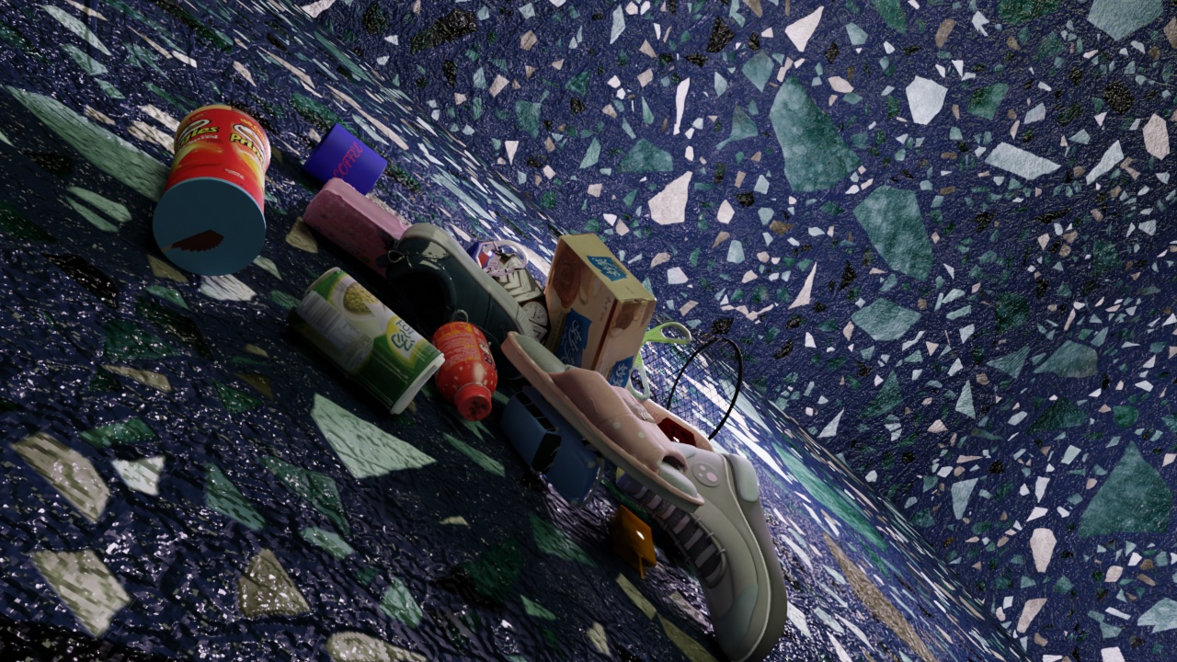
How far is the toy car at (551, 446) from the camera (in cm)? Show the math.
Edge pixels: (506, 403), (593, 488)
Actual size ~ 12.2 cm
Size in pixels = sqrt((593 - 506)**2 + (488 - 403)**2) = 122 px
Focal length ~ 840 px
Distance from the camera = focal length * actual size / size in pixels = 840 * 12.2 / 122 = 84.0 cm
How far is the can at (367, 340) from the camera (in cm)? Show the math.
Edge pixels: (307, 288), (422, 387)
Actual size ~ 12.9 cm
Size in pixels = sqrt((422 - 307)**2 + (387 - 288)**2) = 152 px
Distance from the camera = focal length * actual size / size in pixels = 840 * 12.9 / 152 = 71.3 cm
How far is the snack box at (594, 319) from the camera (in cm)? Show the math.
Edge pixels: (600, 240), (561, 361)
Actual size ~ 15.7 cm
Size in pixels = sqrt((600 - 561)**2 + (361 - 240)**2) = 127 px
Distance from the camera = focal length * actual size / size in pixels = 840 * 15.7 / 127 = 103.8 cm
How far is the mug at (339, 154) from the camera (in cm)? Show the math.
Edge pixels: (318, 144), (374, 185)
Actual size ~ 9.7 cm
Size in pixels = sqrt((374 - 318)**2 + (185 - 144)**2) = 69 px
Distance from the camera = focal length * actual size / size in pixels = 840 * 9.7 / 69 = 118.1 cm
